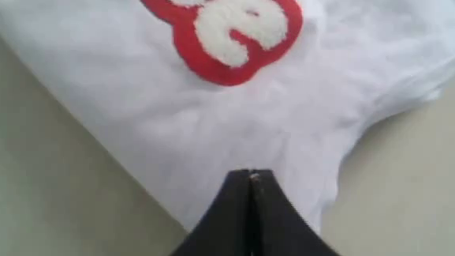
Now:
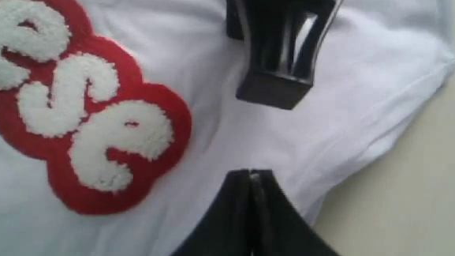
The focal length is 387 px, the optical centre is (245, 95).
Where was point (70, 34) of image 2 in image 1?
out of view
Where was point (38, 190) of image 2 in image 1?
[165, 46]
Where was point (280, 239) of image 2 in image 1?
on the gripper
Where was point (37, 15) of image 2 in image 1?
out of view
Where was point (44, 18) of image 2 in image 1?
out of view
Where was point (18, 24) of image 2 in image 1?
out of view
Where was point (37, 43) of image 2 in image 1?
out of view
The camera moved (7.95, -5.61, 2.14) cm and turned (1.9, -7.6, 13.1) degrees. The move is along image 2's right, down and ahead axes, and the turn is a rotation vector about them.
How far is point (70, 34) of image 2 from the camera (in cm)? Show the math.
Same point in image 1: out of view, so can't triangulate
Estimated depth ≈ 20.4 cm
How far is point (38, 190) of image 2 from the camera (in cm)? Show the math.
Same point in image 1: (165, 46)
Lens distortion: small
With the camera's turn undone = (165, 46) rotated by (-1.9, 7.6, -13.1) degrees = (210, 73)
Parallax in x = 210 − 38 = 172 px
Pixels from centre = 210 − 245 = -35 px
Depth = (focal length × move right − pixels from centre × move ahead) ÷ parallax = (387 × 7.95 − (-35) × 2.14) ÷ 172 = (3076.65 − (-74.9)) ÷ 172 = 3151.55 ÷ 172 = 18.3 cm
